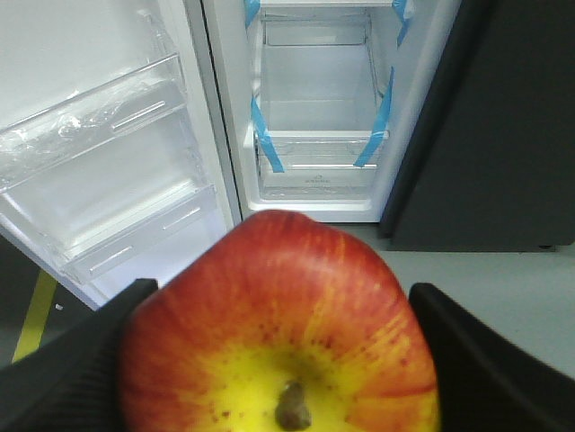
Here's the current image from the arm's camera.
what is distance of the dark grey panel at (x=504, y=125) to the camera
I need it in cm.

Around 76.6 cm.

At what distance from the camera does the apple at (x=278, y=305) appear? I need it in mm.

Around 87 mm.

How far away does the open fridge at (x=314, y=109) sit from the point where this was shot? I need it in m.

Around 1.298 m.

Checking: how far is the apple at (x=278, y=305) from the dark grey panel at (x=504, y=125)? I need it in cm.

Around 79.2 cm.

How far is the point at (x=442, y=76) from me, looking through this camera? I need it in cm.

Around 73.0 cm.

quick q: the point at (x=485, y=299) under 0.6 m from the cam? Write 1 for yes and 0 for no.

0

